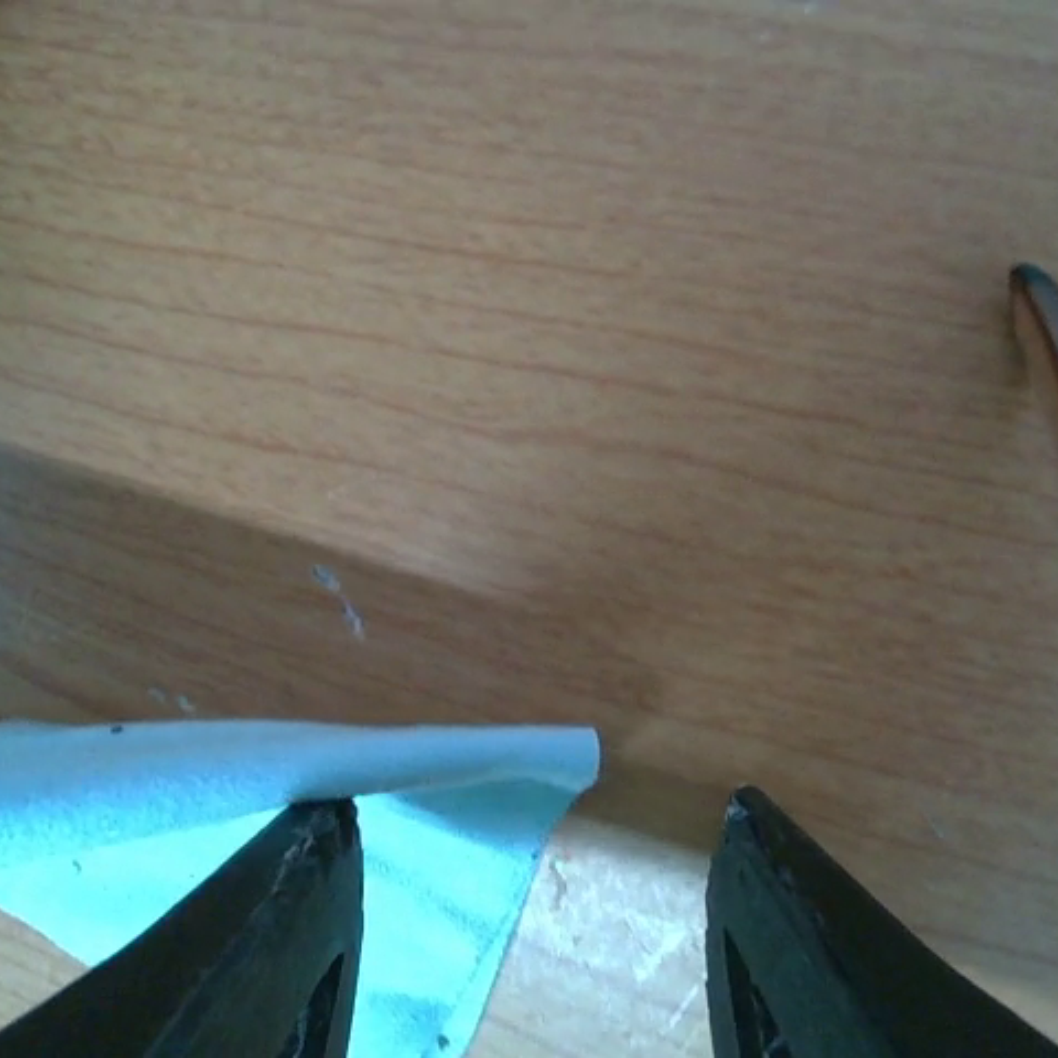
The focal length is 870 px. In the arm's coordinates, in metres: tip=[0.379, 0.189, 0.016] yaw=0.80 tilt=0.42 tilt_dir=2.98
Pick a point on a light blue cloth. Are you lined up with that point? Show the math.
Light blue cloth: pixel (450, 854)
Going straight down, the gripper lands at: (547, 796)
Offset right in the image ≈ -0.012 m
Offset up in the image ≈ -0.009 m
Image right, in the arm's axes = (cos(yaw), sin(yaw)) = (cos(0.80), sin(0.80)) = (0.697, 0.717)
Image up, in the arm's axes = (-sin(yaw), cos(yaw)) = (-0.717, 0.697)
Move = offset right × image right + offset up × image up = -0.012 × (0.697, 0.717) + (-0.009) × (-0.717, 0.697) = (-0.002, -0.015) m
Goal = tip + move = (0.379, 0.189) + (-0.002, -0.015) = (0.377, 0.174) m
Distance to move = √((-0.002)² + (-0.015)²) = 0.015 m
Lined up (within 0.02 m)? 0.015 < 0.02, so yes
